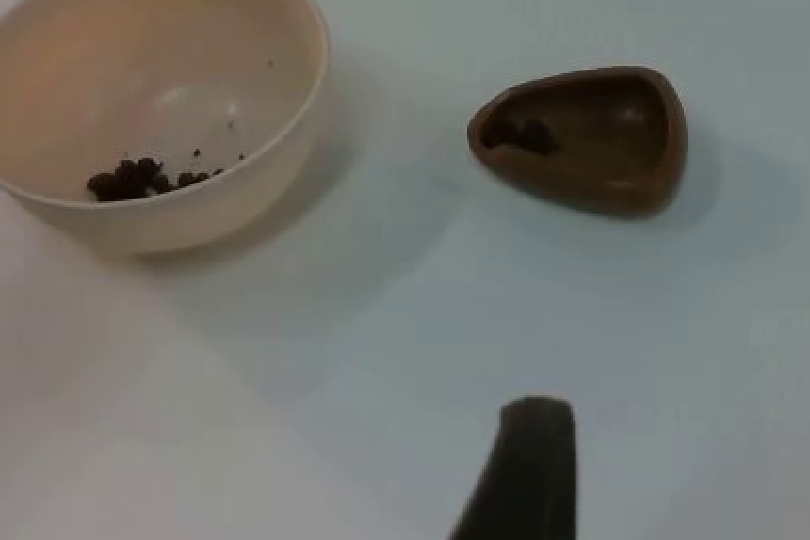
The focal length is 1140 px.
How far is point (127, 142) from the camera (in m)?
0.520
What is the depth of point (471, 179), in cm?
50.3
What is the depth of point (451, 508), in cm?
40.4
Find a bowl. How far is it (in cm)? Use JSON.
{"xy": [145, 95], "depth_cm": 52.7}
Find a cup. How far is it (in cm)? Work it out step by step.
Location: (581, 136)
Edge pixels: (469, 142), (686, 142)
Size in pixels = 686 − 469 = 217 px
Actual size ≈ 9.1 cm
Depth = focal length × actual size / size in pixels = 1140 × 9.1 / 217 = 47.8 cm
